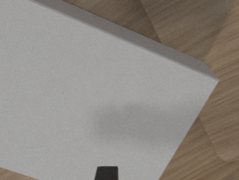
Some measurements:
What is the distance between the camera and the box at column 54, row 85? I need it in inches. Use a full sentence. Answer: The distance from the camera to the box at column 54, row 85 comes out to 5.9 in.
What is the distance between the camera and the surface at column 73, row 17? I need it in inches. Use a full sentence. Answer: The distance from the camera to the surface at column 73, row 17 comes out to 5.4 in.
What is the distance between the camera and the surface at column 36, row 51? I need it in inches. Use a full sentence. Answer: The distance from the camera to the surface at column 36, row 51 comes out to 5.7 in.
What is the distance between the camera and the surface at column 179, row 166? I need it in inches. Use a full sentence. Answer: The distance from the camera to the surface at column 179, row 166 comes out to 8.4 in.
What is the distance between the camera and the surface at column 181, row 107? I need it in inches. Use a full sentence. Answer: The distance from the camera to the surface at column 181, row 107 comes out to 6.1 in.
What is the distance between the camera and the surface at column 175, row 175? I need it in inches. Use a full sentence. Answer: The distance from the camera to the surface at column 175, row 175 comes out to 8.5 in.
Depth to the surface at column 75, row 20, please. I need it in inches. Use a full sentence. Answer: The range from the camera to the surface at column 75, row 20 is 5.4 in.
